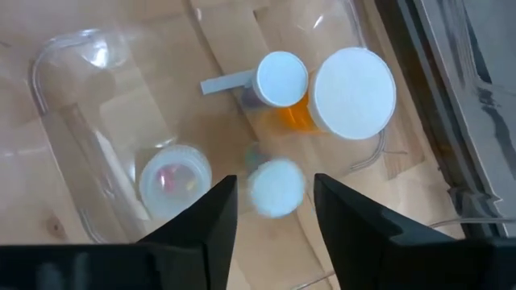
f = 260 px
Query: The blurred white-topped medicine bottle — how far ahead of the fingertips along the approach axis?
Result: 0.6 centimeters
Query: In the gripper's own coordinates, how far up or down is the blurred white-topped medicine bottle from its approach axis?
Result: 0.4 centimeters down
